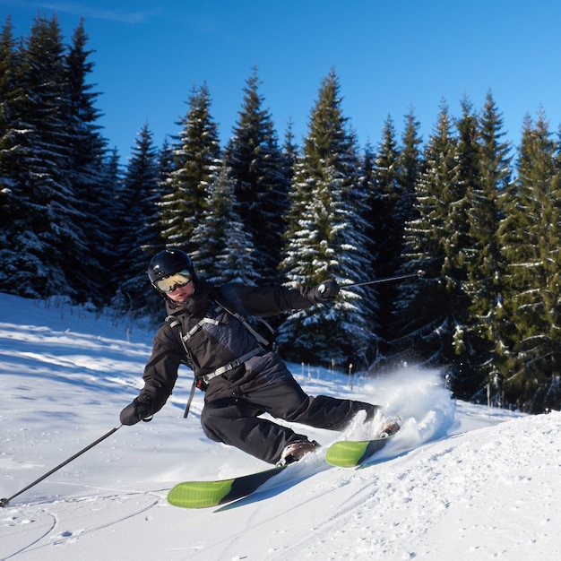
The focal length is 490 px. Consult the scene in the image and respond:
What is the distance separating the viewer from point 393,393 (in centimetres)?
464

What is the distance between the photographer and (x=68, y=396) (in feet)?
20.2

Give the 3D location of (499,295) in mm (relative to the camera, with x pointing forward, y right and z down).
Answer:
(21859, 9750, 658)

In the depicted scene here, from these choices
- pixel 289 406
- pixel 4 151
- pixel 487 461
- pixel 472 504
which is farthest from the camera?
pixel 4 151

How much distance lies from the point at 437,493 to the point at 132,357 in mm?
8641

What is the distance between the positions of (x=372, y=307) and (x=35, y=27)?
65.4 ft

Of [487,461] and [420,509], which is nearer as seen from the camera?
[420,509]

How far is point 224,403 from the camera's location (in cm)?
394

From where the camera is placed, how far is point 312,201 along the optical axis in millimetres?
21375

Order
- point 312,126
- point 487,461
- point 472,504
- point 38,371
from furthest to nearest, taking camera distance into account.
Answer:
point 312,126 → point 38,371 → point 487,461 → point 472,504

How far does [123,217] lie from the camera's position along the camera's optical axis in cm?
2703

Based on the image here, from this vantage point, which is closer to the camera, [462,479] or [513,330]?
[462,479]

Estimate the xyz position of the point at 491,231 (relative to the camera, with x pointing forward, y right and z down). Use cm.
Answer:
(2259, 971, -225)

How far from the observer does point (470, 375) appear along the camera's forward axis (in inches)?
841

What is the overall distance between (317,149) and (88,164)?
38.7 feet

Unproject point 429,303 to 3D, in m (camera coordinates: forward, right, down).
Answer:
(22.38, 6.80, 1.04)

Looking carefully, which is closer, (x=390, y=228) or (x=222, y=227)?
(x=222, y=227)

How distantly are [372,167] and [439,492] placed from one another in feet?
94.7

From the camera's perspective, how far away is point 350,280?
19938 mm

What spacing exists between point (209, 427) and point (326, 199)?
57.7ft

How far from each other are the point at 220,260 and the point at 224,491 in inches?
715

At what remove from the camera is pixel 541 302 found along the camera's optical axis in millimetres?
21266

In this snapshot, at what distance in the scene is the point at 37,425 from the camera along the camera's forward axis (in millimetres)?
4773
